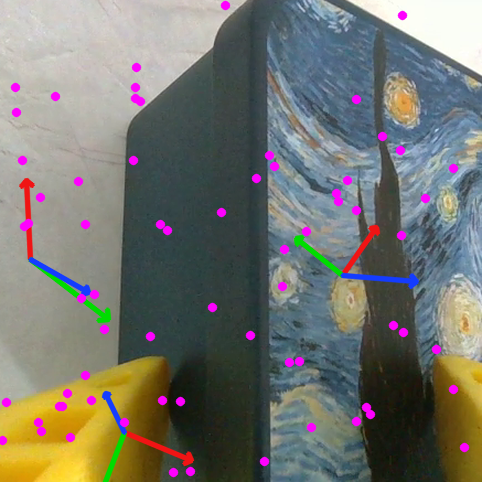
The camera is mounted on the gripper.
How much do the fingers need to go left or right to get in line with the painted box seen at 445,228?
Right 3.4 centimetres
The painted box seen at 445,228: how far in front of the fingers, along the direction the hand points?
2.1 centimetres
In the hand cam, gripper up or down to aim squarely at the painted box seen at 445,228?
Up
